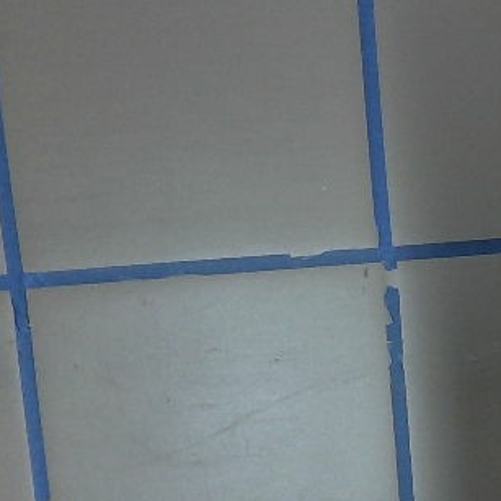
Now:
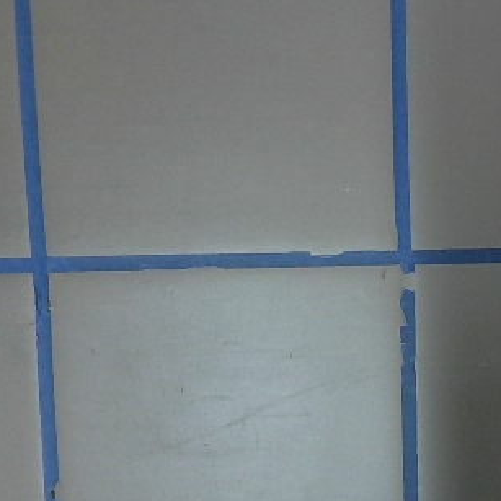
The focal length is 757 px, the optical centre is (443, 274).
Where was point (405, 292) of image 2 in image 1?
[389, 290]
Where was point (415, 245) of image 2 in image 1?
[396, 241]
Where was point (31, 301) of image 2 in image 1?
[10, 318]
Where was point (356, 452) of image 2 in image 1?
[348, 454]
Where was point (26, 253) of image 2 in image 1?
[2, 270]
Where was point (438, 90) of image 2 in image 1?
[410, 81]
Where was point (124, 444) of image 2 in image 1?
[114, 458]
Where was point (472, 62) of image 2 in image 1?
[444, 51]
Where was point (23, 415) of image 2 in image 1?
[10, 434]
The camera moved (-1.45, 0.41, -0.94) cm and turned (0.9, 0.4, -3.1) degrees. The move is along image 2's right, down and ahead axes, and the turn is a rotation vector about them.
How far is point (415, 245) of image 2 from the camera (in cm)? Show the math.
In image 1: (396, 241)
Lens distortion: small
Corrected for the turn = (396, 241) rotated by (-0.9, -0.4, 3.1) degrees = (392, 250)
Shift in x = 392 - 415 = -23 px
Pixels from centre = 392 - 443 = -51 px
Depth = (focal length * move right - pixels from centre * move ahead) / shift = (757 * (-1.45) - (-51) * (-0.94)) / (-23) = (-1097.65 - 47.94) / (-23) = -1145.59 / (-23) = 49.8 cm
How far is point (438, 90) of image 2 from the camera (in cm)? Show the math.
In image 1: (410, 81)
Lens distortion: small
Corrected for the turn = (410, 81) rotated by (-0.9, -0.4, 3.1) degrees = (415, 92)
Shift in x = 415 - 438 = -23 px
Pixels from centre = 415 - 443 = -28 px
Depth = (focal length * move right - pixels from centre * move ahead) / shift = (757 * (-1.45) - (-28) * (-0.94)) / (-23) = (-1097.65 - 26.32) / (-23) = -1123.97 / (-23) = 48.9 cm
